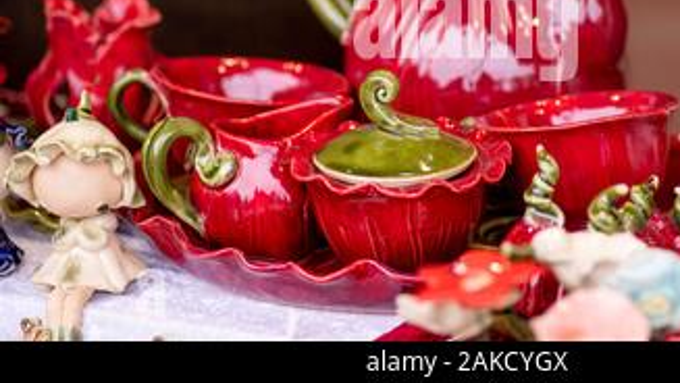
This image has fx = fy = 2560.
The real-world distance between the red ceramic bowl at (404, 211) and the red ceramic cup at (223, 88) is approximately 0.23 m.
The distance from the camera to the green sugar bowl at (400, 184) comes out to 1.28 m.
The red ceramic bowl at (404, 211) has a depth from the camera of 1.28 m.
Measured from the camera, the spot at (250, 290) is 1.32 m away.
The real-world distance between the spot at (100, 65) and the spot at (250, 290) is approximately 0.23 m.
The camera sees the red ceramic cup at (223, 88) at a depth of 1.48 m.
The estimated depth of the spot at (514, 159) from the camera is 1.35 m.
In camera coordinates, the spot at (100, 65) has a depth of 1.49 m.
